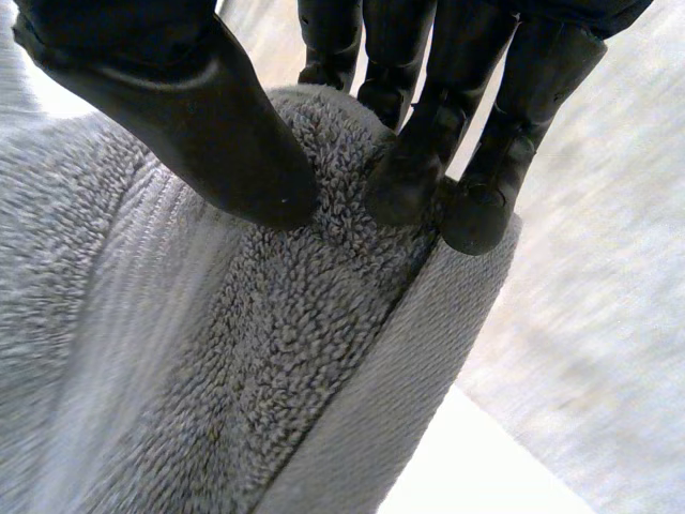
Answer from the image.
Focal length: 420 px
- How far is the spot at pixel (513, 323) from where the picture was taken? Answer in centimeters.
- Depth: 63.0 centimeters.
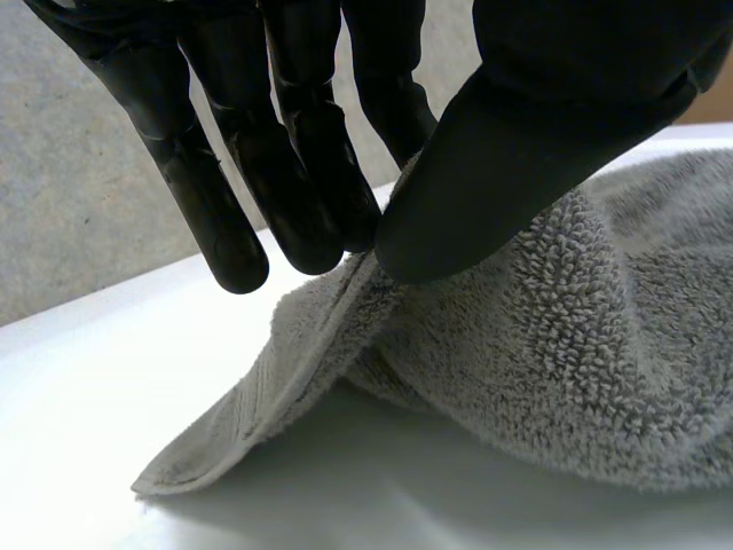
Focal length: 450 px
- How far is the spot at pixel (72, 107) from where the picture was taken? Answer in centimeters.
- Depth: 59.6 centimeters.
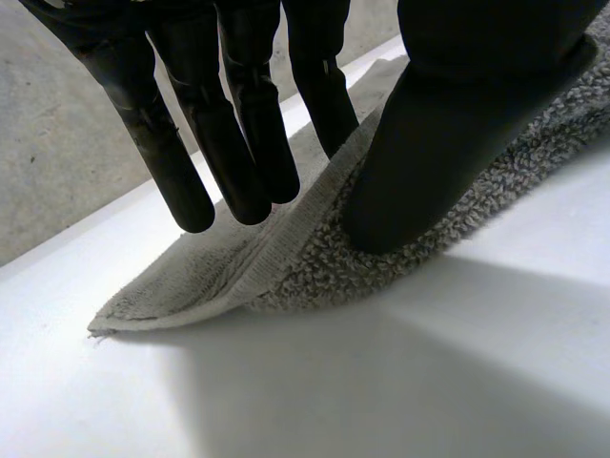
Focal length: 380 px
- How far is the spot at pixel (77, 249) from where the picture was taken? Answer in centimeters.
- Depth: 42.4 centimeters.
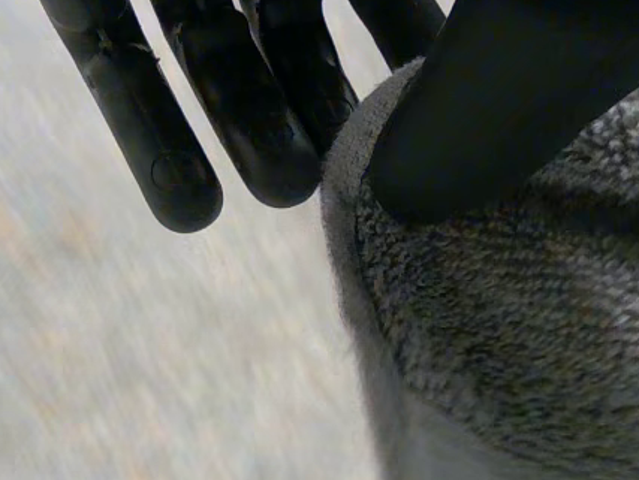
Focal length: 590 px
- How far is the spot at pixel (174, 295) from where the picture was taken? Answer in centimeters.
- Depth: 61.5 centimeters.
